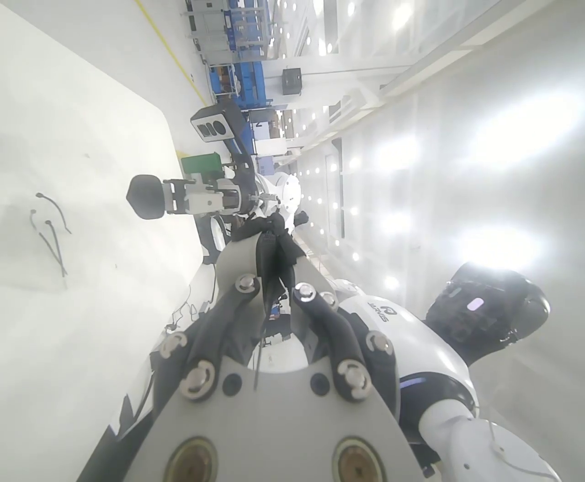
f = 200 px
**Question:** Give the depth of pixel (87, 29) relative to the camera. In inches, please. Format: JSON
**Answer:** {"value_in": 48.9}

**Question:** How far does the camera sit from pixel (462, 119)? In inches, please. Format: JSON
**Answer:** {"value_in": 97.9}

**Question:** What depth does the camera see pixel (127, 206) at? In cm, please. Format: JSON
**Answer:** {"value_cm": 41.8}

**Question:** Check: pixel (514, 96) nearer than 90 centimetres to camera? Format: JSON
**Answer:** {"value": false}

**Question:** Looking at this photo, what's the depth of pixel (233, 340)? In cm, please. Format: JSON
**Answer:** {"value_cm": 7.9}

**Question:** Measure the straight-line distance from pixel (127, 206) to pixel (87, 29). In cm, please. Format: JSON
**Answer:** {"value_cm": 170.4}

